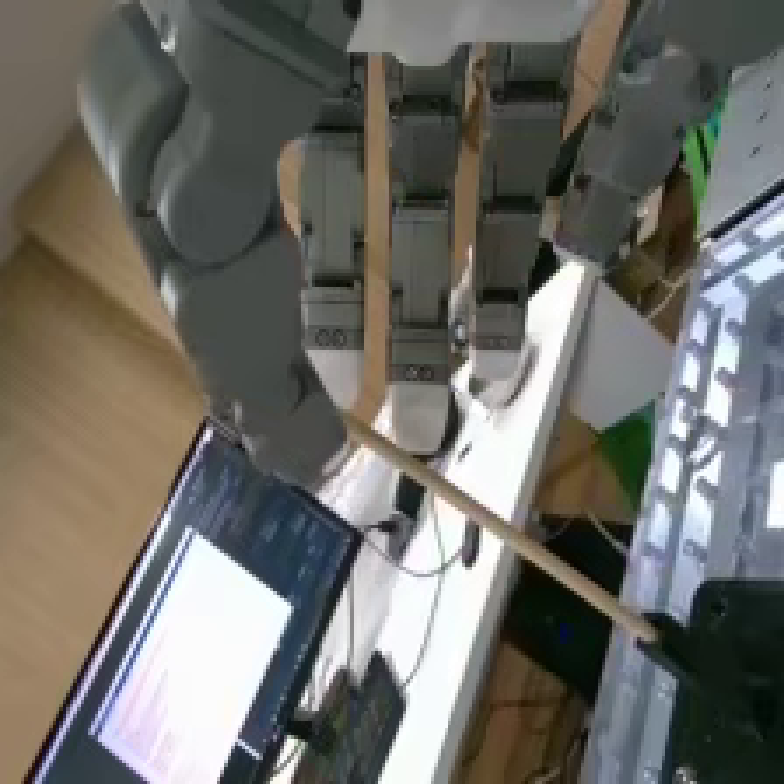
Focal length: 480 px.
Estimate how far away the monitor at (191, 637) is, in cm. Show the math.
Real size ≈ 32.6 cm
Endpoints: (117, 600), (301, 692)
Apparent size = √((301 - 117)² + (692 - 600)²) = 206 px
Depth = focal length · real size / apparent size = 480 · 32.6 / 206 = 76.0 cm
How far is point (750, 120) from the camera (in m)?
0.328
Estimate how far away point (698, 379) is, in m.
0.271
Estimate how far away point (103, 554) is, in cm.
226.4
